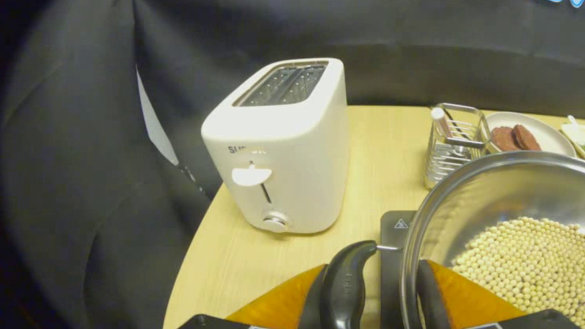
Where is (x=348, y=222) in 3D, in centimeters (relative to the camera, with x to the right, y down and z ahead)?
(7.4, 9.1, 33.3)

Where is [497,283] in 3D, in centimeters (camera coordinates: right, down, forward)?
(15.9, 12.1, 13.6)

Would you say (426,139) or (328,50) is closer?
(426,139)

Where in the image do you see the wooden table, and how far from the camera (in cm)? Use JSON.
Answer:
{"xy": [244, 255], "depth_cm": 32.3}

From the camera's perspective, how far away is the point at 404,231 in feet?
0.791

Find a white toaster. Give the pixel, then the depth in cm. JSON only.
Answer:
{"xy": [280, 144], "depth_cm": 22.7}

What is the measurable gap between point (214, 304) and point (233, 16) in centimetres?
59.7

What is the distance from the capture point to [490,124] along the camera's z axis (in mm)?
393

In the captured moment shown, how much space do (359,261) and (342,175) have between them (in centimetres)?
22.7

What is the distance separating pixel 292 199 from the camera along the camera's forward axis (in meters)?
0.275

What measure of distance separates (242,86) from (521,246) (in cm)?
39.0

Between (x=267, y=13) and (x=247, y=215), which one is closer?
(x=247, y=215)

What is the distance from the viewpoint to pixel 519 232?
0.162 meters

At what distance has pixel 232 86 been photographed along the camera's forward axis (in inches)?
23.55

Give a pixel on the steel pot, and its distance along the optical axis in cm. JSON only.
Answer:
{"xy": [544, 247], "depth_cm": 13.6}

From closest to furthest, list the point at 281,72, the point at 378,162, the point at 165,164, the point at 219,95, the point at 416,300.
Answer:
the point at 416,300 → the point at 281,72 → the point at 378,162 → the point at 219,95 → the point at 165,164

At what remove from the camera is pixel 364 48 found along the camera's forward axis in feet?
1.517

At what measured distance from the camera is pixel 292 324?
0.087 m

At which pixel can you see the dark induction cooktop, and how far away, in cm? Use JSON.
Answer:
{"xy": [393, 239], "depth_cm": 23.8}

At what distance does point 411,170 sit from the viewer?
379 mm

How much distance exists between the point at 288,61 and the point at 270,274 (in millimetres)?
358
